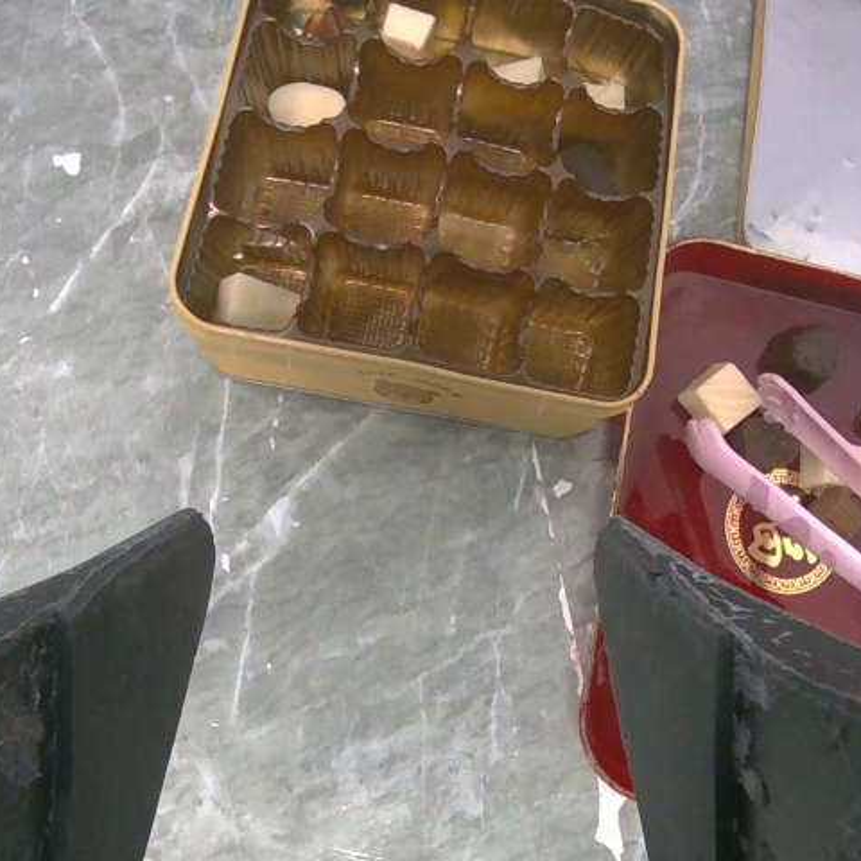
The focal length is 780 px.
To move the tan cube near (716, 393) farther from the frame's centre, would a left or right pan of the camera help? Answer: Left
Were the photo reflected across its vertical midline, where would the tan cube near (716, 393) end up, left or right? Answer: Left
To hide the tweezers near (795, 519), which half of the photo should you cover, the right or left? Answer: Right
